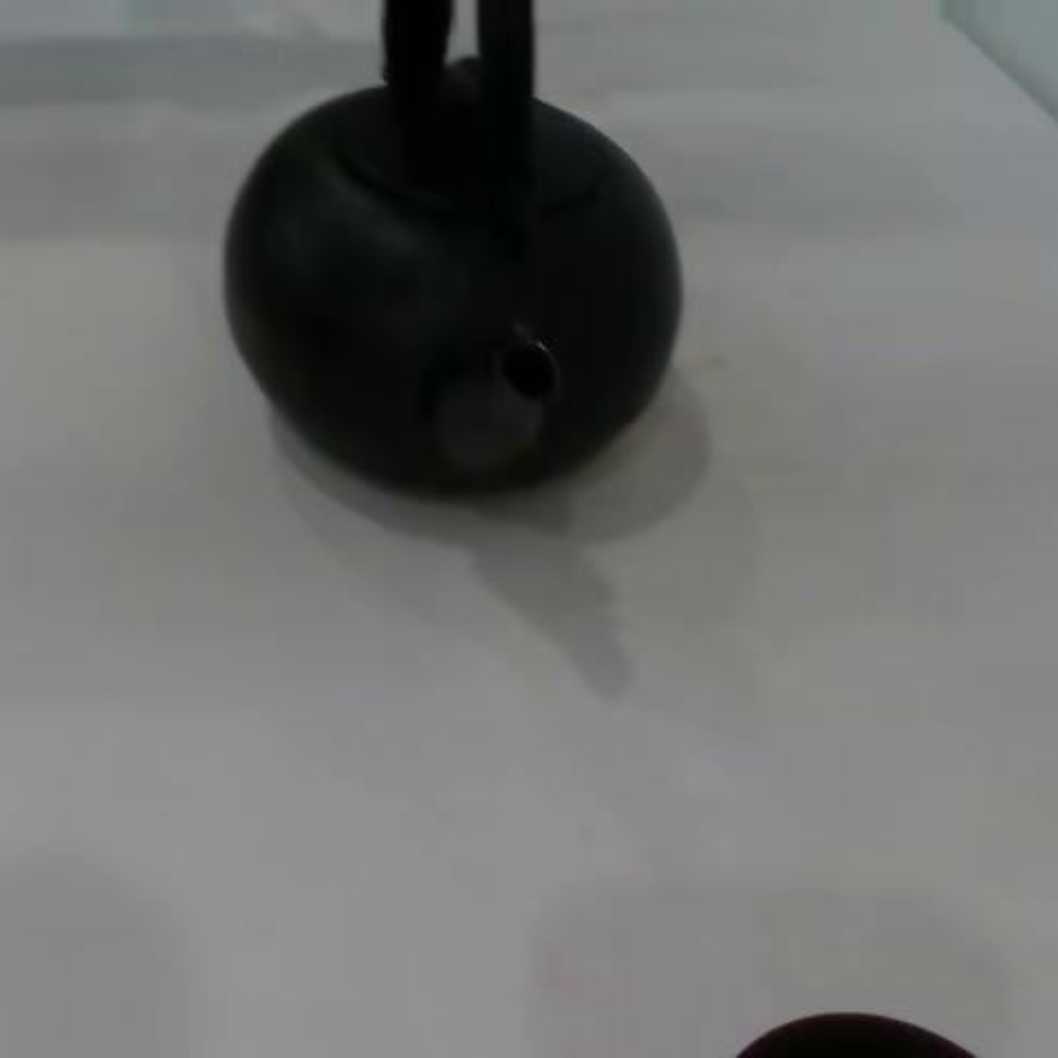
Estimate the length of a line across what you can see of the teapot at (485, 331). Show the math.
Actual span ≈ 12.3 cm
Edges: (333, 99), (573, 466)
Span in the image = √((573 − 333)² + (466 − 99)²) = 439 px
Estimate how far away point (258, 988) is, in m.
0.276
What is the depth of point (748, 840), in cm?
31.9
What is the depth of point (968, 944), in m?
0.307
